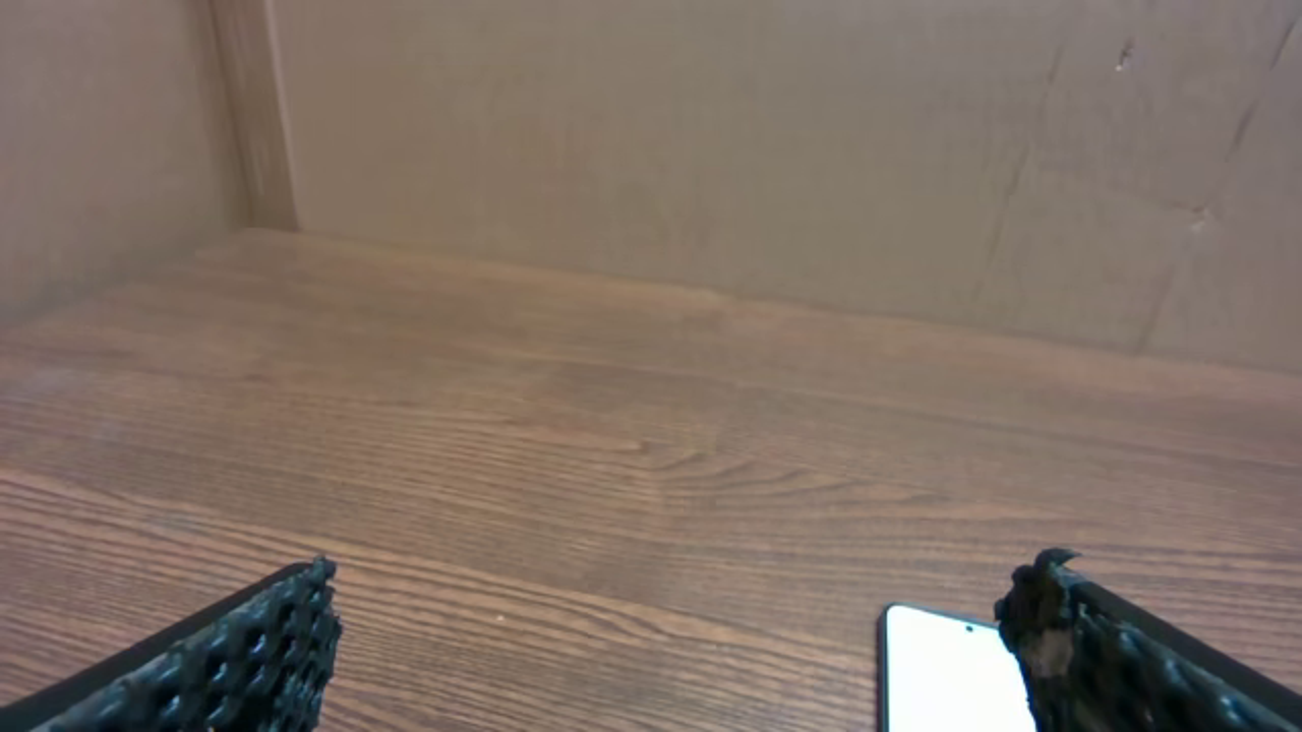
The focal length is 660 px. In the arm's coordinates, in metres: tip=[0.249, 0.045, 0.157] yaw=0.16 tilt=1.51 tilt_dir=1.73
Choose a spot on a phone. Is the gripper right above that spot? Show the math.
Phone: at (951, 688)
Where the gripper would land: below the image
Error right in the image ~ 0.140 m
Error up in the image ~ 0.107 m
Image right, in the arm's axes = (cos(yaw), sin(yaw)) = (cos(0.16), sin(0.16)) = (0.987, 0.159)
Image up, in the arm's axes = (-sin(yaw), cos(yaw)) = (-0.159, 0.987)
Move = error right * image right + error up * image up = 0.140 * (0.987, 0.159) + 0.107 * (-0.159, 0.987) = (0.121, 0.128) m
Target = tip + move = (0.249, 0.045) + (0.121, 0.128) = (0.370, 0.173) m
Distance to move = sqrt(0.121**2 + 0.128**2) = 0.176 m
Lined up (within 0.02 m)? 0.176 >= 0.02, so no
